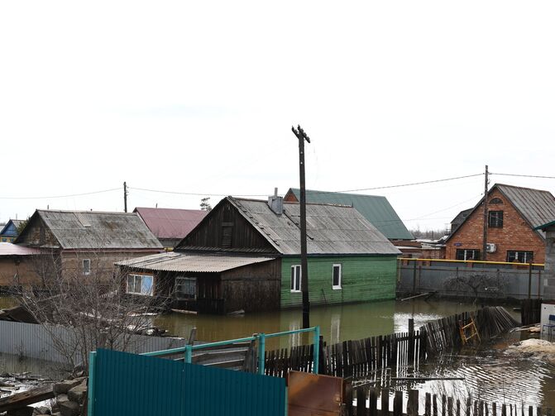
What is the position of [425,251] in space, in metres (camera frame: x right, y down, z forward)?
(11.09, 3.33, 54.92)

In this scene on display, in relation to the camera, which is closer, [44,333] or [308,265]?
[44,333]

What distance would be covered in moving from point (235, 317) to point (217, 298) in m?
1.31

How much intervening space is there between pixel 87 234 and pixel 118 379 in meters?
36.0

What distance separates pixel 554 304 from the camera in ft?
89.8

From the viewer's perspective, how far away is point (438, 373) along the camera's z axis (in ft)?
62.0

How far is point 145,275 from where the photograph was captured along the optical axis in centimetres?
3489

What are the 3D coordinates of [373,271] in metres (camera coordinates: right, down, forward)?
(5.26, 3.52, 40.12)

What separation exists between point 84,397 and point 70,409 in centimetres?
34

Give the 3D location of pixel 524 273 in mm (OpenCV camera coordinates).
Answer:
(13329, 3551, 39431)

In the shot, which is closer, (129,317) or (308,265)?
(129,317)

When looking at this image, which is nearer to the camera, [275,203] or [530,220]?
[275,203]

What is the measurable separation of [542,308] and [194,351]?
18.6 meters

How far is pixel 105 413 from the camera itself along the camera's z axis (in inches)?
459

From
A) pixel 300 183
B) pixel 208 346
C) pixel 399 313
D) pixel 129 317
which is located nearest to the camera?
pixel 208 346

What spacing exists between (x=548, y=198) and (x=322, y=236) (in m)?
21.7

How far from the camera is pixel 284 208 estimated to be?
39.7m

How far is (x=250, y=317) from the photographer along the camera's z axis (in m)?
32.1

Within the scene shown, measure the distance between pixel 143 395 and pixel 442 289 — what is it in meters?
33.3

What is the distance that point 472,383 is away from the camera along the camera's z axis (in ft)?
57.4

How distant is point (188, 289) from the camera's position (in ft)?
112

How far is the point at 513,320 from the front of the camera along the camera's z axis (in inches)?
1153

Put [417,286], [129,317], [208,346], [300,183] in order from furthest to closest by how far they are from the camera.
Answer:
[417,286], [300,183], [129,317], [208,346]
